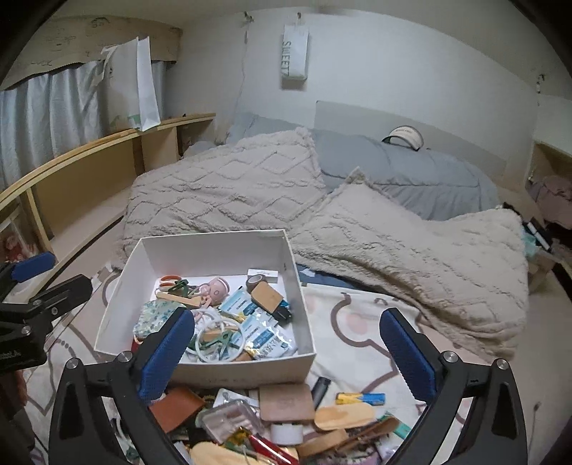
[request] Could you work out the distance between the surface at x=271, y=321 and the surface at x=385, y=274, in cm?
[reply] 24.9 centimetres
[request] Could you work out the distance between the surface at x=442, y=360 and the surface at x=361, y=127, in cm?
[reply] 110.5 centimetres
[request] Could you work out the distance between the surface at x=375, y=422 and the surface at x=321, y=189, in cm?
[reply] 64.4 centimetres
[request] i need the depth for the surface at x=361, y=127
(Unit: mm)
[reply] 923 millimetres
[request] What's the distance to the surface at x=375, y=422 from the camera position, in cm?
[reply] 21.9 centimetres
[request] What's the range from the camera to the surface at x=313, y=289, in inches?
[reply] 17.4 inches
